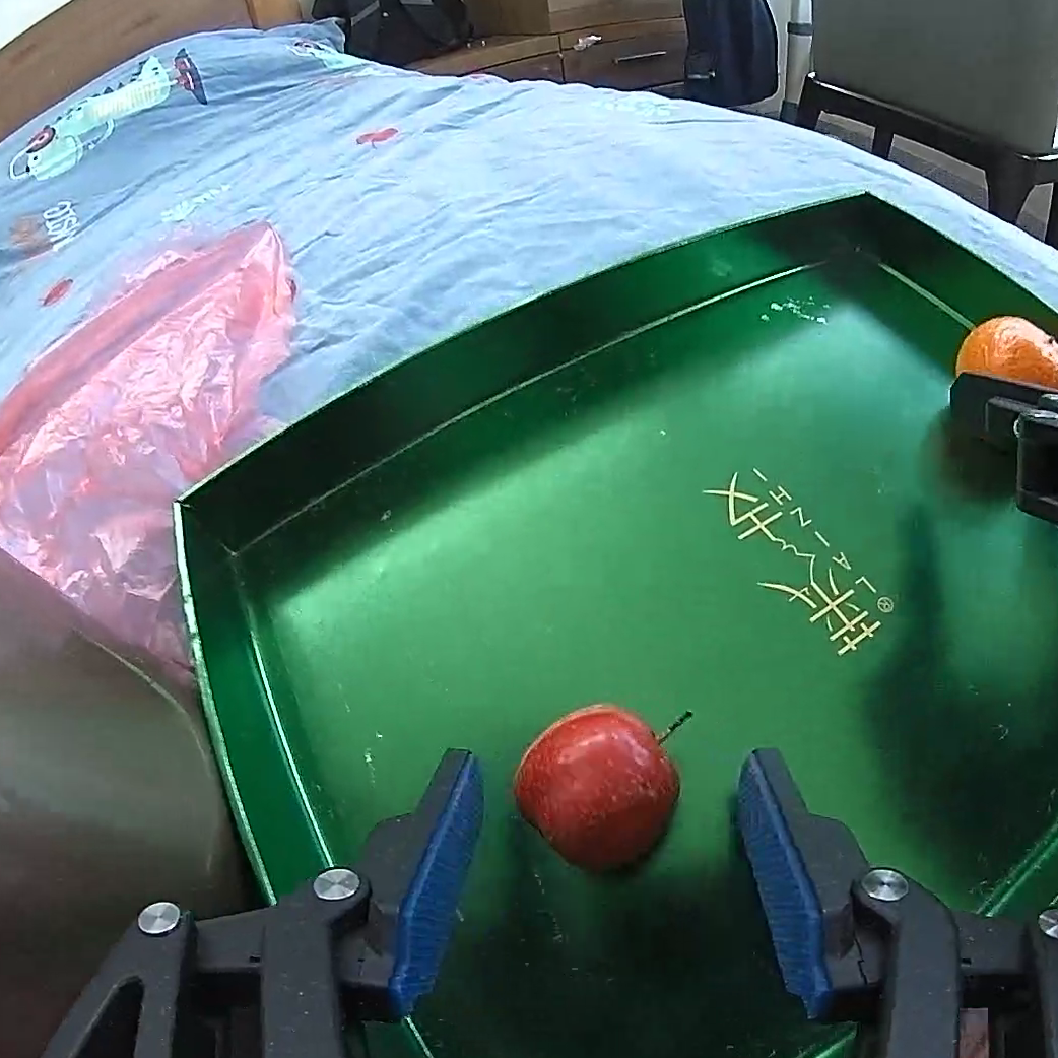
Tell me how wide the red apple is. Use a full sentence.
Width-wise, the red apple comes in at 0.033 m.
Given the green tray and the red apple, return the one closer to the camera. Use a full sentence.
Depth-wise, of the green tray and the red apple, the nearer is the red apple.
